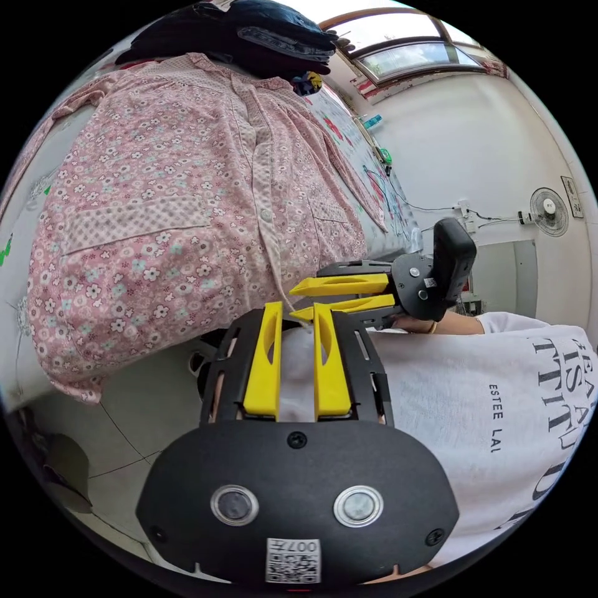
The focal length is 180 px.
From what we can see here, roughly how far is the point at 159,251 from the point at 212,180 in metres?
0.109

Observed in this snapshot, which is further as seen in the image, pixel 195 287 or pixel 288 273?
pixel 288 273

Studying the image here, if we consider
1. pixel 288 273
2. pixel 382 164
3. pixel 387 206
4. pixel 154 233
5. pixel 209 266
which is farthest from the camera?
pixel 382 164

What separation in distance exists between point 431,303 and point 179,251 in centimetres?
24.8

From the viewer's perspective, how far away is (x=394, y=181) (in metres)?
1.206

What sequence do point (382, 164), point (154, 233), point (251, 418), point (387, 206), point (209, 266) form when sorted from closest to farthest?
point (251, 418)
point (154, 233)
point (209, 266)
point (387, 206)
point (382, 164)

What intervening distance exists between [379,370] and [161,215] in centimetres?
20.3

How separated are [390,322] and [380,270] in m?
0.058

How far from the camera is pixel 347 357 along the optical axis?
8.2 cm

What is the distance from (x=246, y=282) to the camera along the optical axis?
190 mm

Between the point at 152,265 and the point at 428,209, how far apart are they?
181.6cm

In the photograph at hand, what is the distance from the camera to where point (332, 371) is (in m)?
0.075

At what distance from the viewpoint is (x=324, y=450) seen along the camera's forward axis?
0.043 metres

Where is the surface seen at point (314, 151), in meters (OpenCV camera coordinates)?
(0.031, -0.357, 0.319)

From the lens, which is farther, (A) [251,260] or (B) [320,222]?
(B) [320,222]

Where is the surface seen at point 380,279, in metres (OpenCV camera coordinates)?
(0.082, -0.025, 0.172)

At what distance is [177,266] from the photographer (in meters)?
0.133

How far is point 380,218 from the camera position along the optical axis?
0.593m

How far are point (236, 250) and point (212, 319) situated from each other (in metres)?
0.077

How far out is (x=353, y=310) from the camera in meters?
0.162

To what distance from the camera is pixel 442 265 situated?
0.129 meters

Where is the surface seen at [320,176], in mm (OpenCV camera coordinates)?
(40, -264, 309)

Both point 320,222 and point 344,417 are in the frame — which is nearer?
point 344,417
